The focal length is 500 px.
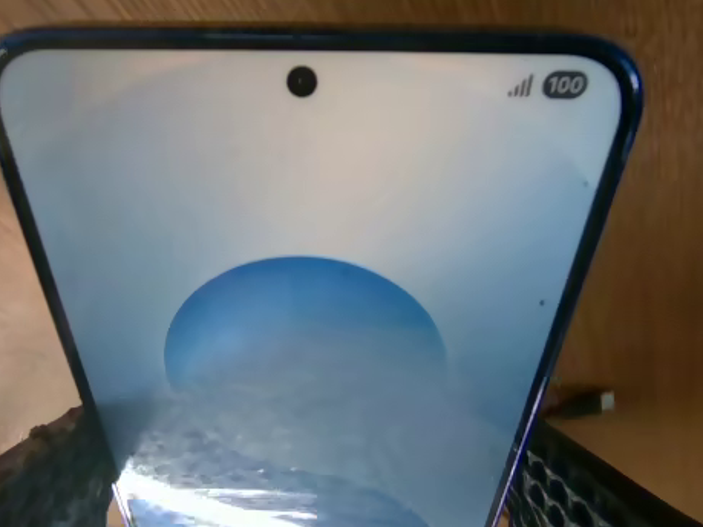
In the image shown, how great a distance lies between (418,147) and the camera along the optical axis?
0.201 ft

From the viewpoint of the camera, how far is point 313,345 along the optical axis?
7.7 cm

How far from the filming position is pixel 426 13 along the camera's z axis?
0.127m

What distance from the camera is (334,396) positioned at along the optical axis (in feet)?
0.271

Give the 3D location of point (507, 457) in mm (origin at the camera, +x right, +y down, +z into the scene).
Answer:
(28, 34, 90)

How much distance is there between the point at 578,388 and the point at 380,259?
221 mm

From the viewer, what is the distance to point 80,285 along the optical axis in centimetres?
7.1

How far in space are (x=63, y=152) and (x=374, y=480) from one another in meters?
0.076

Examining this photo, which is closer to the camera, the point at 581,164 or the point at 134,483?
the point at 581,164

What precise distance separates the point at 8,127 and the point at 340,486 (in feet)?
0.263

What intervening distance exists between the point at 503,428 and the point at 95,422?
7.1 cm

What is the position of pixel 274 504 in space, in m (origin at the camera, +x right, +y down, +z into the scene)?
(-0.015, 0.048, 0.097)

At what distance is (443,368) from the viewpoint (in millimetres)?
80

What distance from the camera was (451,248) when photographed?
0.069 metres

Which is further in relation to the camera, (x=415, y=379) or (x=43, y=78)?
(x=415, y=379)

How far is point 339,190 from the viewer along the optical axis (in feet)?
0.210

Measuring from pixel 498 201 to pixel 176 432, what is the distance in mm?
66

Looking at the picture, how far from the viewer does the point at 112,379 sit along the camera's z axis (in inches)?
3.15

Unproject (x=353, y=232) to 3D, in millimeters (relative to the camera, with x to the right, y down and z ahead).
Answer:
(0, -4, 67)

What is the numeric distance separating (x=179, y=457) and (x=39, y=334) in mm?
178

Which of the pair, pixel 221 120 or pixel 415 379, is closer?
pixel 221 120
